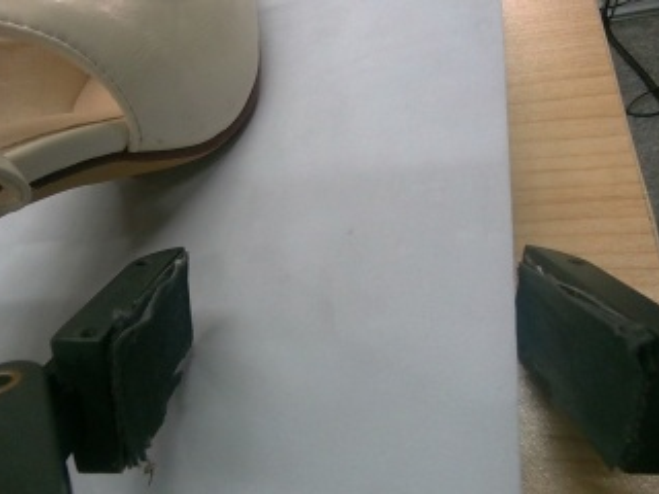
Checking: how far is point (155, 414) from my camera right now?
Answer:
2.9 in.
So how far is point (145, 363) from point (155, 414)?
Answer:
0.4 in.
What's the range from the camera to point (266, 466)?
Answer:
3.5 in.
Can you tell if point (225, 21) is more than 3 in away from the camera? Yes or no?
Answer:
Yes.
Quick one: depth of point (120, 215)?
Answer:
5.3 in.
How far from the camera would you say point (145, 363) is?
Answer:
2.7 in.
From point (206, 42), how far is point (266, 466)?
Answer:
4.1 in.
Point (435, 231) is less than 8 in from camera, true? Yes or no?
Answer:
Yes.
